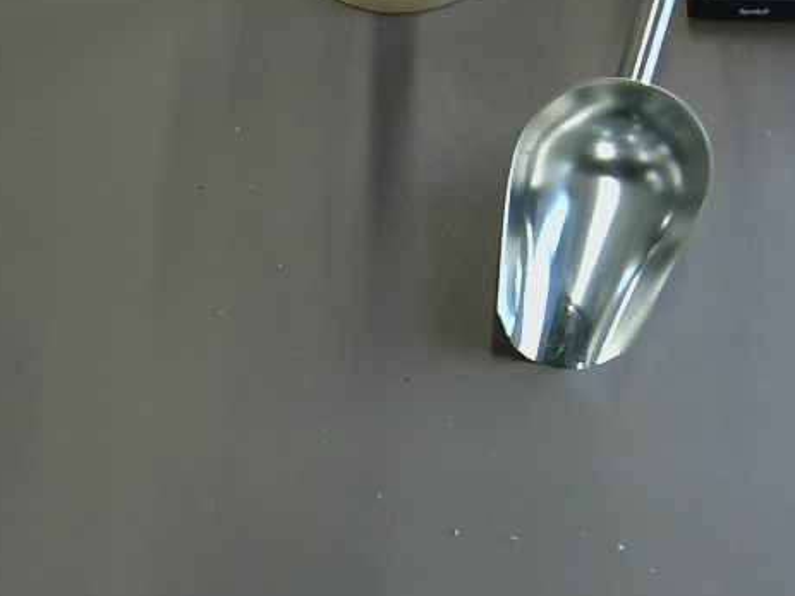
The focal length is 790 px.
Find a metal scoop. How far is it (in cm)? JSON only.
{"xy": [594, 239], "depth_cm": 41.6}
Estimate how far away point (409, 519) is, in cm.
41.3
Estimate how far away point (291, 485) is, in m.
0.42
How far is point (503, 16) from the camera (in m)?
0.48
